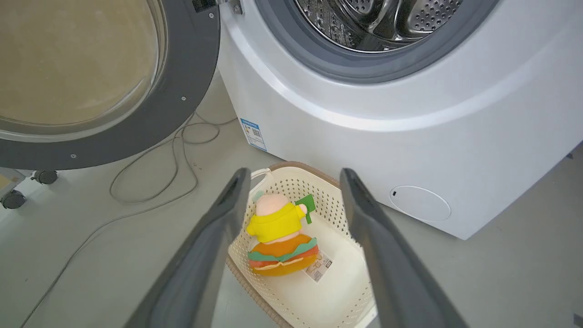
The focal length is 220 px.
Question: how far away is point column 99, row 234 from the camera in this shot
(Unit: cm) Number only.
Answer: 61.2

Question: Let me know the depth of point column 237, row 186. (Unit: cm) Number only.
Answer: 9.8

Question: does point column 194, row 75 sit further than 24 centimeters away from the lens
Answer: yes

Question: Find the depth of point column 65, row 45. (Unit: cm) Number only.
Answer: 28.4

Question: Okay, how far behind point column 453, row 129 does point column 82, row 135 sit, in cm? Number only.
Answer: 4.6

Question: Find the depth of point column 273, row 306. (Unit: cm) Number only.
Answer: 34.3

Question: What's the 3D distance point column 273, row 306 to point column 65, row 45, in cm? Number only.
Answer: 47.3

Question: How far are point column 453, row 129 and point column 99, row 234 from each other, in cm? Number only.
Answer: 86.3

